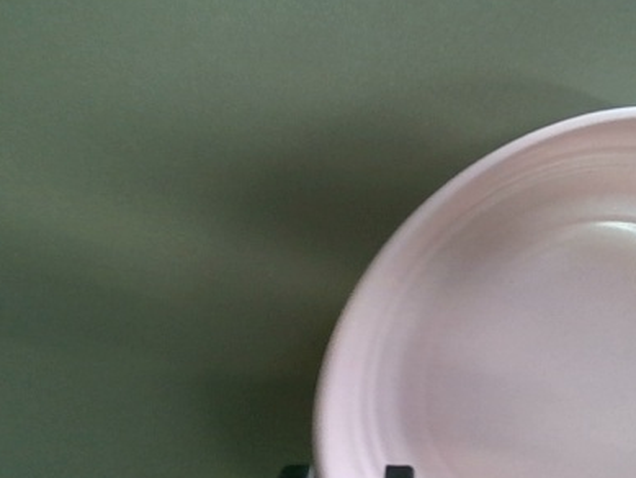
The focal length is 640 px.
Operator: Tell me the distance between the camera and the surface at (35, 76).
Robot: 0.218 m.
Operator: Tell me the distance between the camera and the surface at (56, 432).
Robot: 0.258 m.
Operator: Tell me the distance between the camera and the surface at (13, 339).
Robot: 0.246 m.
Operator: Tell me the distance between the camera and the surface at (466, 89).
Robot: 0.214 m.
Operator: Tell me the distance between the camera and the surface at (576, 58).
Robot: 0.210 m.
Operator: Tell me the distance between the camera and the surface at (172, 339).
Robot: 0.244 m.
